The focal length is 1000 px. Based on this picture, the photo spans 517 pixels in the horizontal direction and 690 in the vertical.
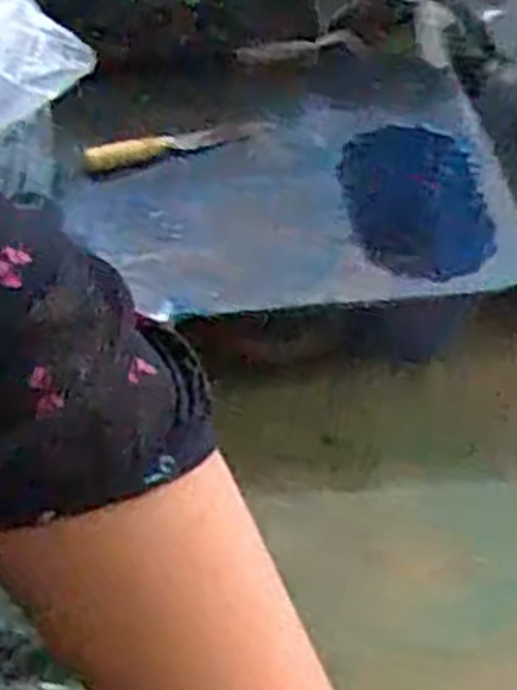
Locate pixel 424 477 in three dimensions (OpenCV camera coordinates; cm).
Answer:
(14.2, 11.1, 92.3)

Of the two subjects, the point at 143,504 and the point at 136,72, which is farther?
the point at 136,72

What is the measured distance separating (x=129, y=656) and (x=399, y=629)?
0.55 m

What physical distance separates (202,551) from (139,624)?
28 millimetres

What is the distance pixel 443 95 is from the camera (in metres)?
1.02

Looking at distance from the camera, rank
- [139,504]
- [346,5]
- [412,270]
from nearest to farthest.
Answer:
1. [139,504]
2. [412,270]
3. [346,5]

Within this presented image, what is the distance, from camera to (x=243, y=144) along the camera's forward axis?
1.00 metres

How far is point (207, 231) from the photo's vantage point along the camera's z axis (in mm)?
891

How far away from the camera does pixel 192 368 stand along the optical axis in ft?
1.14

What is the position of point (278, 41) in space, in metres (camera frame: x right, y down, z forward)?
(0.023, -0.310, 1.000)

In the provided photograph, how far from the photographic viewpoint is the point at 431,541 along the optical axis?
2.899ft

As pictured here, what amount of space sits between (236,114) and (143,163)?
0.436ft

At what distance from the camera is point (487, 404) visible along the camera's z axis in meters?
0.96

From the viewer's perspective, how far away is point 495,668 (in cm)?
81.1

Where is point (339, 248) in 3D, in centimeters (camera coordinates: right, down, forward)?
(7.4, -8.9, 92.4)

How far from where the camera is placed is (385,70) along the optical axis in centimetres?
102.7

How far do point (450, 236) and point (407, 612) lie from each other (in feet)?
1.09

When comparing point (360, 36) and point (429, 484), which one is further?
point (360, 36)

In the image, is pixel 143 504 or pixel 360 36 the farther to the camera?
pixel 360 36

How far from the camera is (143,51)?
1.04 meters

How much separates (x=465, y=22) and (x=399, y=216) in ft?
0.76

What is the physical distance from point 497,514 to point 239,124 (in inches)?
17.12

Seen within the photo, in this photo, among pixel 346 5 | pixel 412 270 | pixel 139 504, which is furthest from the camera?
pixel 346 5
